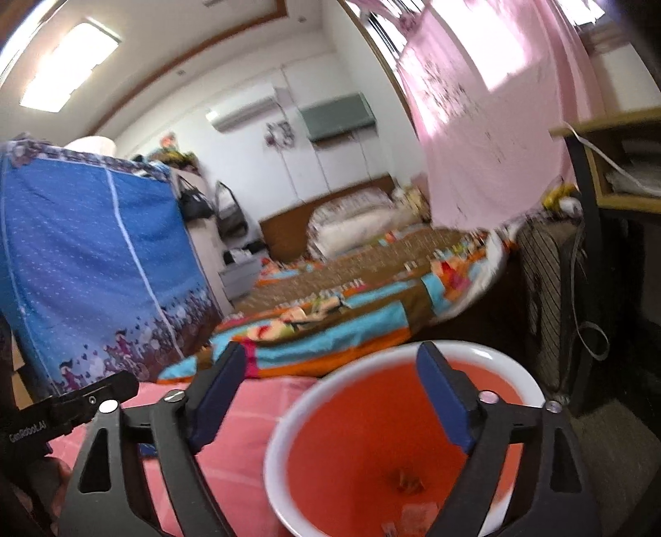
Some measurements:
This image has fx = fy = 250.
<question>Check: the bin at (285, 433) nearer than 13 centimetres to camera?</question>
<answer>No.</answer>
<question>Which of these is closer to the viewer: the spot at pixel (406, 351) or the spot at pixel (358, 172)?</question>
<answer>spot at pixel (406, 351)</answer>
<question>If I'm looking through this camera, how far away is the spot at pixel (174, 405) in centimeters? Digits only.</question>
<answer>6.3</answer>
